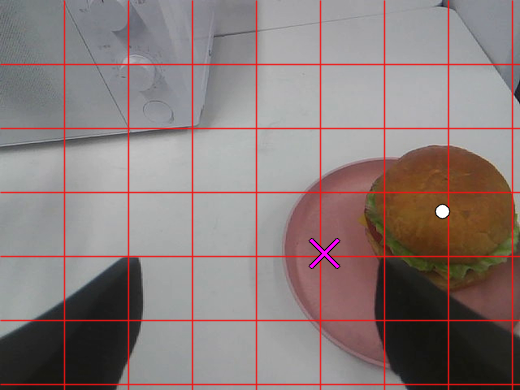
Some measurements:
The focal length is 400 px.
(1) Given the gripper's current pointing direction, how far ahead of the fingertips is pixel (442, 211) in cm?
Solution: 17.0 centimetres
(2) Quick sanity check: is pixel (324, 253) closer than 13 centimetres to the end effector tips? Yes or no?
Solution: No
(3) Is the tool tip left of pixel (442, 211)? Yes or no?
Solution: Yes
